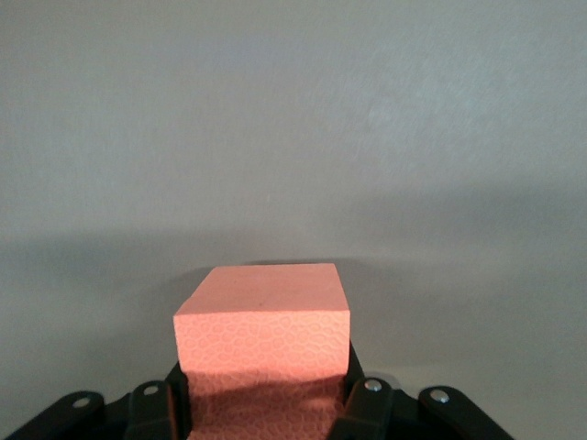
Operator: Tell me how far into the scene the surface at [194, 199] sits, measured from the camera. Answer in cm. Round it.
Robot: Somewhere near 20 cm.
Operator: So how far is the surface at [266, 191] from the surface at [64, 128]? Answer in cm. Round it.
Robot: approx 11 cm
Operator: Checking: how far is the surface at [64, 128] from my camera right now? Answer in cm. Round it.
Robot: Approximately 19 cm.
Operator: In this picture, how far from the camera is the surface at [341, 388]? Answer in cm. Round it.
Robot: The depth is 12 cm.
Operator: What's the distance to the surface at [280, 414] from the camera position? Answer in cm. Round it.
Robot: About 12 cm from the camera.
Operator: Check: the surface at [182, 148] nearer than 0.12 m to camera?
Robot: no
